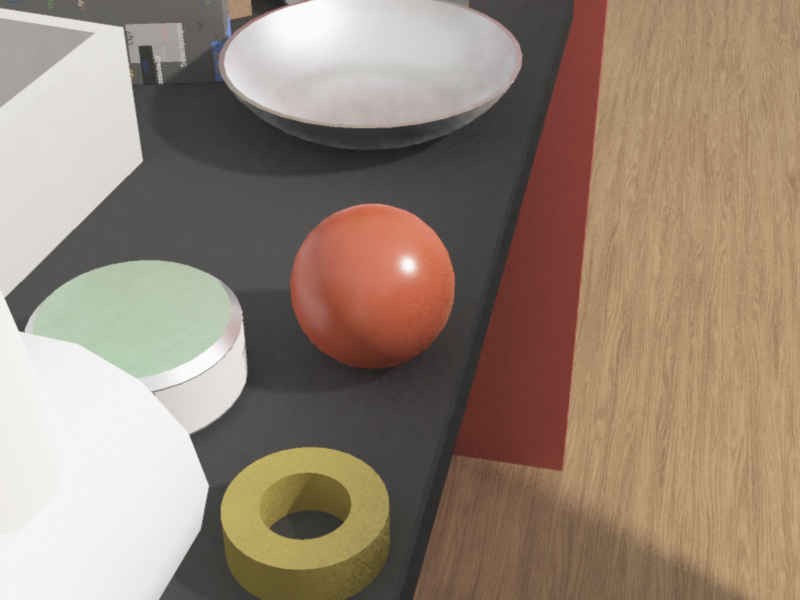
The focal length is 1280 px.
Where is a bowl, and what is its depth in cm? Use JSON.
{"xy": [370, 69], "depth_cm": 74.0}
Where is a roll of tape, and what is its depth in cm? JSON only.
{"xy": [310, 560], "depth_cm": 42.1}
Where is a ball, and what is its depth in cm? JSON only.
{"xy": [372, 286], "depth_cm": 48.6}
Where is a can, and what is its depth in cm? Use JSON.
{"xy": [157, 332], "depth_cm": 49.3}
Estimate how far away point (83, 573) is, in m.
0.235
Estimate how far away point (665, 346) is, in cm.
158.8
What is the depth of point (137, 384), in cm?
26.2
